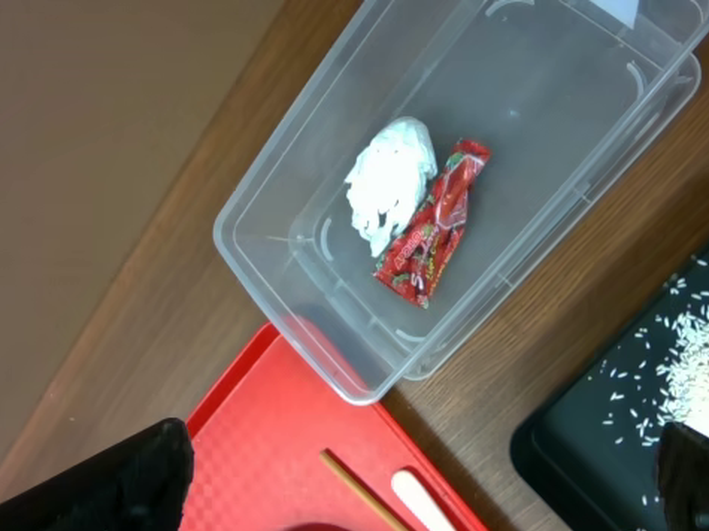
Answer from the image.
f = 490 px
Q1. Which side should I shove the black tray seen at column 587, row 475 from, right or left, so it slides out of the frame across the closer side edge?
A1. Left.

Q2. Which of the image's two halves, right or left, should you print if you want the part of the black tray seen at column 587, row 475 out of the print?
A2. Left.

